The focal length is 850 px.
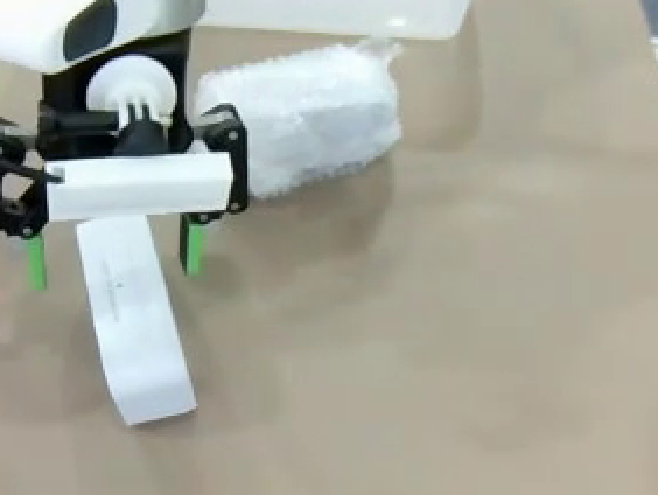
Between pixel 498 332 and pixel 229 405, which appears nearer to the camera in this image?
pixel 229 405

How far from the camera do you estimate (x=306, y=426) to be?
54.3cm

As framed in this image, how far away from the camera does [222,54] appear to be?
0.738 metres

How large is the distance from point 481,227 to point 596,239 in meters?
0.092

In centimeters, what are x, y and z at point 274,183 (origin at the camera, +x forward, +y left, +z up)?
(61.6, 3.9, 4.7)

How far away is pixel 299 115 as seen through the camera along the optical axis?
0.598 meters

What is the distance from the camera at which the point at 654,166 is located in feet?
2.274

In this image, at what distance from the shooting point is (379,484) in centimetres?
52.2

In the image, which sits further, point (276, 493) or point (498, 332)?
point (498, 332)

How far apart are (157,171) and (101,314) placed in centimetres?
18.9

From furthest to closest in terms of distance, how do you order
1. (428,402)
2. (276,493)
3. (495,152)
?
(495,152) > (428,402) > (276,493)

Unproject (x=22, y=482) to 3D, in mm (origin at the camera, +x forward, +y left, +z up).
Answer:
(508, 197, -150)

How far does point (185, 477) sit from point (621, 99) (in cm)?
50.6

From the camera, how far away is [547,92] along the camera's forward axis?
73.4 centimetres

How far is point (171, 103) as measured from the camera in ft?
1.214

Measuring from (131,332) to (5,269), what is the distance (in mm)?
167

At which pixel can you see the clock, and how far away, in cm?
(143,332), 49.7 cm

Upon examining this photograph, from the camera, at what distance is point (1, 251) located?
61.3 cm
